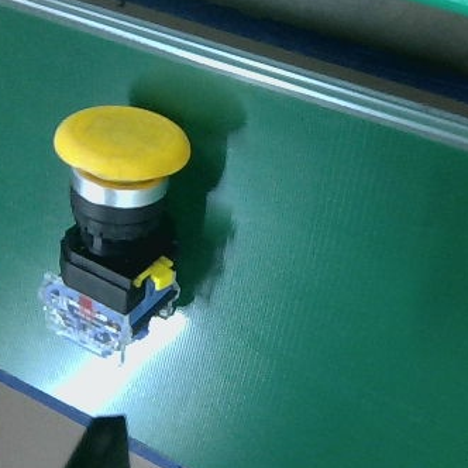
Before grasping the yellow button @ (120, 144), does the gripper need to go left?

Yes

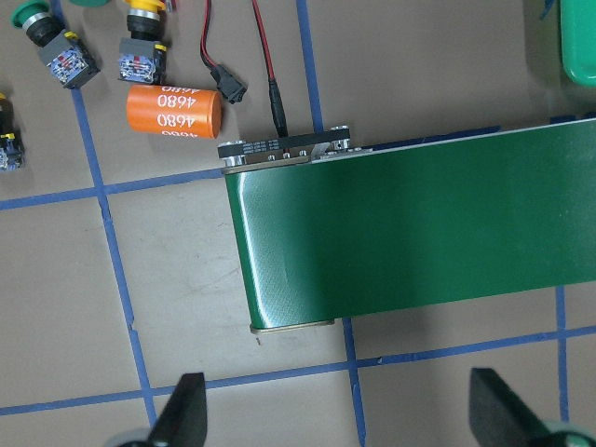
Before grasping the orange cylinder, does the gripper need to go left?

Yes

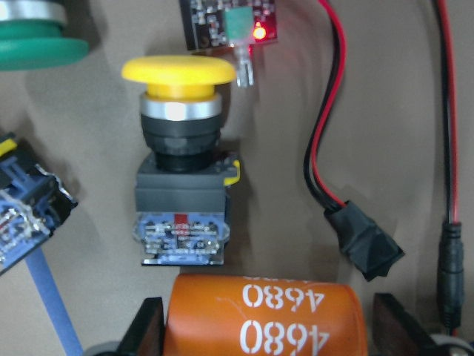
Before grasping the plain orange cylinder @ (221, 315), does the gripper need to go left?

Yes

